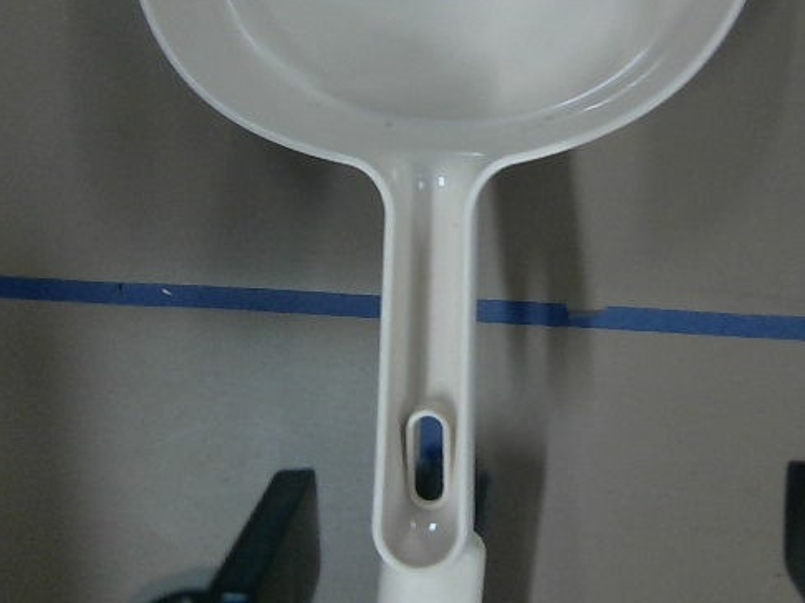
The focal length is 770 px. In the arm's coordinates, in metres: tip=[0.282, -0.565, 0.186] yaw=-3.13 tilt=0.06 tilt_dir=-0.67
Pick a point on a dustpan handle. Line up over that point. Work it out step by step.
Dustpan handle: pixel (409, 388)
Where the gripper would land: (542, 317)
Error right in the image ≈ -0.041 m
Error up in the image ≈ -0.001 m
Image right, in the arm's axes = (cos(yaw), sin(yaw)) = (cos(-3.13), sin(-3.13)) = (-1.000, -0.012)
Image up, in the arm's axes = (-sin(yaw), cos(yaw)) = (0.012, -1.000)
Move = error right × image right + error up × image up = -0.041 × (-1.000, -0.012) + (-0.001) × (0.012, -1.000) = (0.041, 0.001) m
New position = tip + move = (0.282, -0.565) + (0.041, 0.001) = (0.323, -0.564) m
Distance to move = √(0.041² + 0.001²) = 0.041 m
Lined up before the move (within 0.02 m)? 0.041 ≥ 0.02, so no
